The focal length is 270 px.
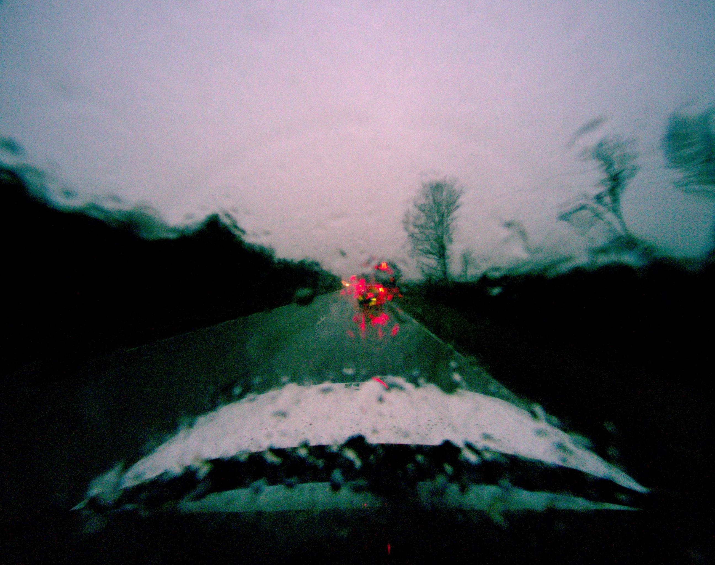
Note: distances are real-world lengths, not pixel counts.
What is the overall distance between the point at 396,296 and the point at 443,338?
20.1 meters

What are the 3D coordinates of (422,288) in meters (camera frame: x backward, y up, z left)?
(-30.48, -0.85, -6.80)

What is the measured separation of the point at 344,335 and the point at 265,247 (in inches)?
1066

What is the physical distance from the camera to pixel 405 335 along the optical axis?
7.59 meters

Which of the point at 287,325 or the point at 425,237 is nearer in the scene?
the point at 287,325

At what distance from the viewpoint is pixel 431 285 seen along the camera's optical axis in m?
29.9

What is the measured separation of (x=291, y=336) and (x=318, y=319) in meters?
3.22

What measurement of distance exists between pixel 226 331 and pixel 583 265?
1963 centimetres

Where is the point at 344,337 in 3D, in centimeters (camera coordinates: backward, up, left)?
(-739, -155, 50)

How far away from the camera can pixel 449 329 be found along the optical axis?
881 cm

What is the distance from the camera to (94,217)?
10.3 metres

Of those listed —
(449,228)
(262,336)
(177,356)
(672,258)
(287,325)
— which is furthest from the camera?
(449,228)

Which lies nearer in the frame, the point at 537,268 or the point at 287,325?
the point at 287,325

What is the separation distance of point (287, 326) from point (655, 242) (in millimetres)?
15784

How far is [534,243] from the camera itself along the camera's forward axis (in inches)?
446

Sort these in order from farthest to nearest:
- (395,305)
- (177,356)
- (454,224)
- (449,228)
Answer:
(454,224) → (449,228) → (395,305) → (177,356)

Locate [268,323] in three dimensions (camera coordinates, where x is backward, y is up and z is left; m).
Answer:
(-10.68, -1.68, 3.77)

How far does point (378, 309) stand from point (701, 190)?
34.3 meters

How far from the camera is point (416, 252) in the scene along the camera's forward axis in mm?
38584

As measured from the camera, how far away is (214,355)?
5.92 meters

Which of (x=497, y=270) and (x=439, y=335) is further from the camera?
(x=497, y=270)

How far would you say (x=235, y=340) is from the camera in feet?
24.3

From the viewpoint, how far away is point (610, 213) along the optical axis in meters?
28.2
